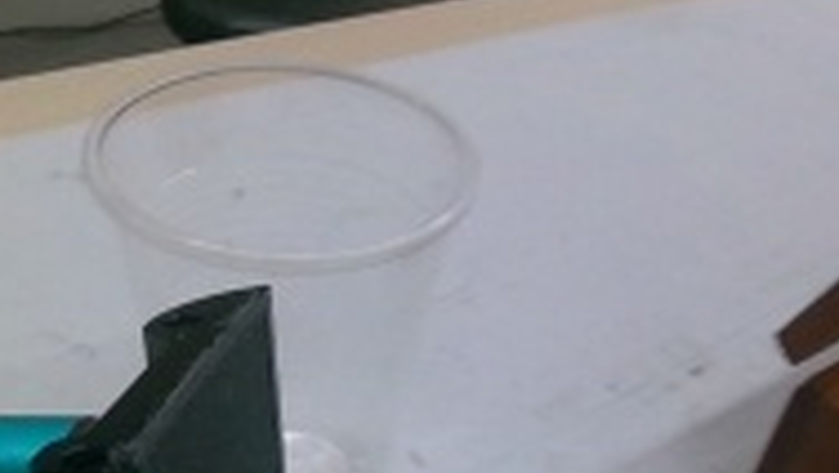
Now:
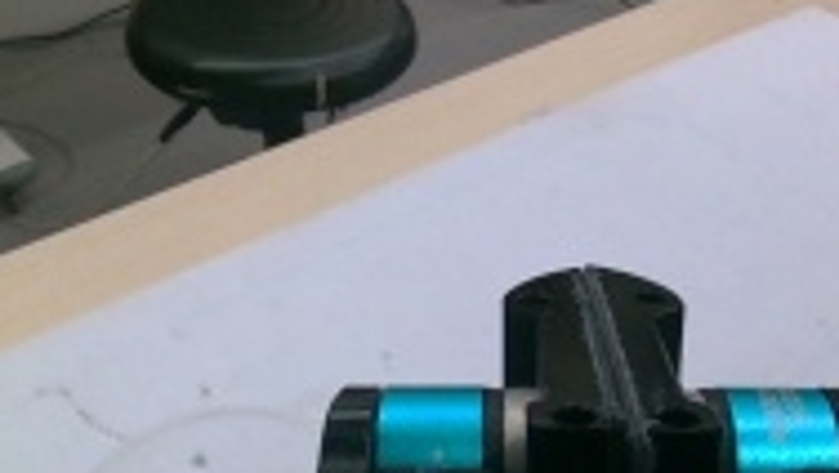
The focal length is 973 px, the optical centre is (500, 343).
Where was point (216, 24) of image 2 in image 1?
out of view
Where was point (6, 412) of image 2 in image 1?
[15, 187]
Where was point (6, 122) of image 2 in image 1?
hidden
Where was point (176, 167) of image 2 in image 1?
hidden
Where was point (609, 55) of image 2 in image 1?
out of view
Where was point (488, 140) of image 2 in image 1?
[549, 26]
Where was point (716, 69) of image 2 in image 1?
out of view
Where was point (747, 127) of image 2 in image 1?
[817, 47]
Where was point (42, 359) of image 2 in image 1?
[60, 147]
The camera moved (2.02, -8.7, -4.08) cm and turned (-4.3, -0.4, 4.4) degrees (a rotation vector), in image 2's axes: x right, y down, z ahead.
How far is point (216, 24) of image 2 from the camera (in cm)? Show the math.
In image 1: out of view, so can't triangulate
Depth ≈ 101.6 cm
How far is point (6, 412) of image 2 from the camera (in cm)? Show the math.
In image 1: (15, 187)
Lens distortion: small
Without the rotation = (15, 187) rotated by (4.3, 0.4, -4.4) degrees = (4, 150)
Disparity in y = 150 - 412 = -262 px
Pixels from centre = 150 - 343 = -193 px
Depth = (focal length · move down - pixels from centre · move ahead) / disparity = (973 · (-8.7) - (-193) · (-4.08)) / (-262) = (-8465.1 - 787.44) / (-262) = -9252.54 / (-262) = 35.3 cm
